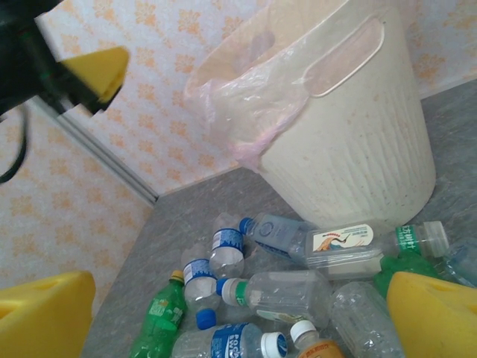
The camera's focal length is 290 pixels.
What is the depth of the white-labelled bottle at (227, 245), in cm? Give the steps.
Actual span ≈ 5.5 cm
Endpoints: (212, 245), (243, 245)
Span in the image = 243 - 212 = 31 px
Distance from the camera = focal length · actual span / span in the image = 290 · 5.5 / 31 = 51.5 cm
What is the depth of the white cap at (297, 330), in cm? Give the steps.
Actual span ≈ 2.9 cm
Endpoints: (290, 335), (312, 323)
Span in the image = √((312 - 290)² + (335 - 323)²) = 25 px
Distance from the camera = focal length · actual span / span in the image = 290 · 2.9 / 25 = 33.6 cm
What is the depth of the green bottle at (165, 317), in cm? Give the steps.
Actual span ≈ 5.9 cm
Endpoints: (147, 311), (179, 322)
Span in the image = √((179 - 147)² + (322 - 311)²) = 34 px
Distance from the camera = focal length · actual span / span in the image = 290 · 5.9 / 34 = 50.3 cm
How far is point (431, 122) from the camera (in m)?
0.496
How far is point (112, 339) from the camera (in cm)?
60.2
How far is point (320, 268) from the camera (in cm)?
37.7
